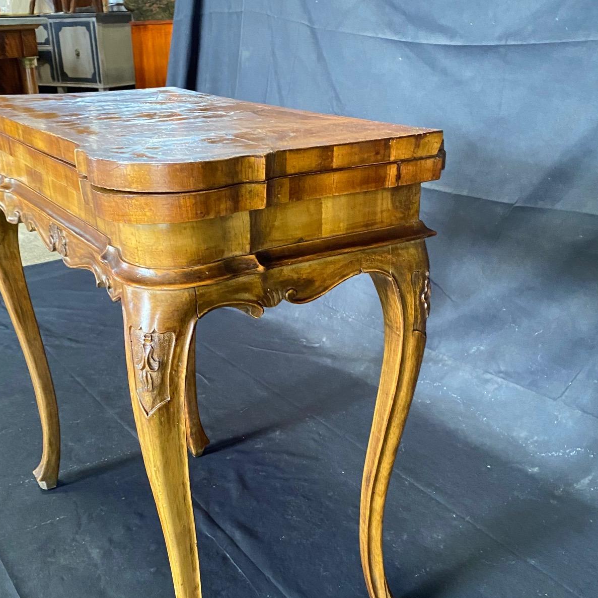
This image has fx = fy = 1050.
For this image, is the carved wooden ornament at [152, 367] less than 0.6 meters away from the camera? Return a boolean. false
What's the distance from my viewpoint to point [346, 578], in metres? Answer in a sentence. The camera is 1.90 meters from point [346, 578].
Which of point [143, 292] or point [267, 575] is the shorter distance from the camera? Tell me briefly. Going with point [143, 292].
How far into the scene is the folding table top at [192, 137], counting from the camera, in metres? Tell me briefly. Somewhere near 1.44 meters.
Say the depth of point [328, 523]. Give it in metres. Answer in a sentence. I'd estimate 2.05 meters.
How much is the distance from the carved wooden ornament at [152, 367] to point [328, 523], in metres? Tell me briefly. About 0.82 meters apart.
